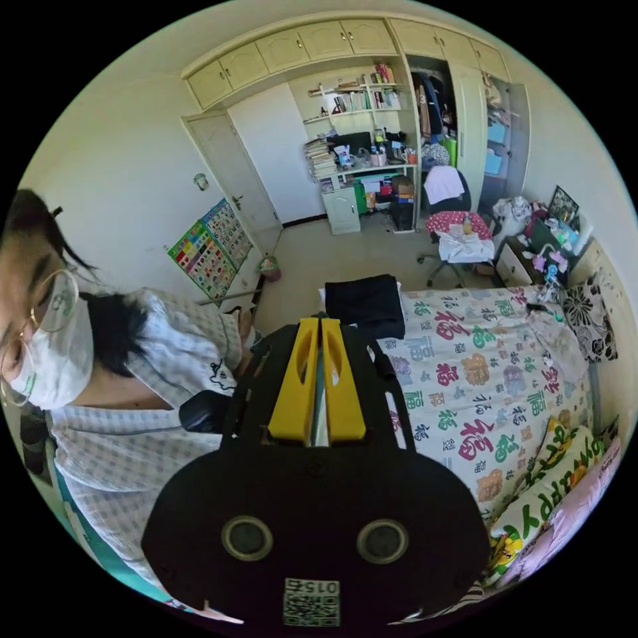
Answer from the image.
Relative to the camera, the point at [166, 239] sits at a depth of 0.91 m.
The Euclidean distance from the point at [422, 264] to the point at [238, 207] measures 1.92 m.
As the crow flies, the point at [381, 233] to the point at [424, 333] is 1.57 m.
